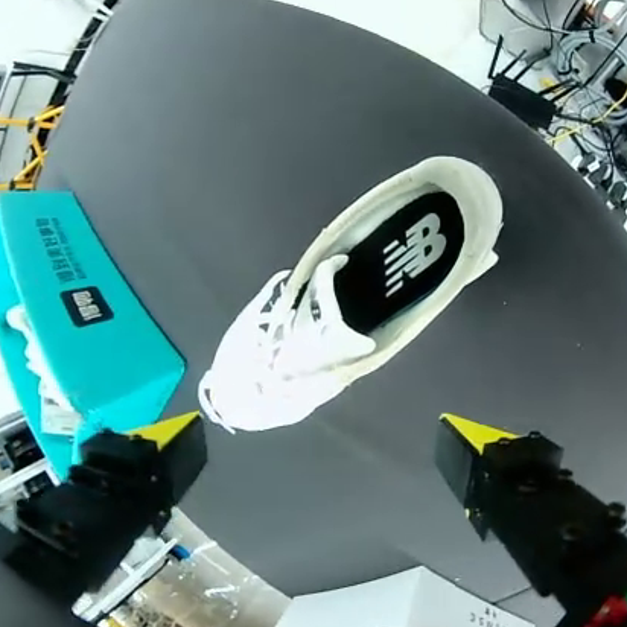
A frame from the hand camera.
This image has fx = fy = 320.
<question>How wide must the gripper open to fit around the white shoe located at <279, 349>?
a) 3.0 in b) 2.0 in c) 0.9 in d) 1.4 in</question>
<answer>a)</answer>
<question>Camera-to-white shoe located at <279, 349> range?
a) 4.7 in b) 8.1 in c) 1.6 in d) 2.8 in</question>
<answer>b)</answer>
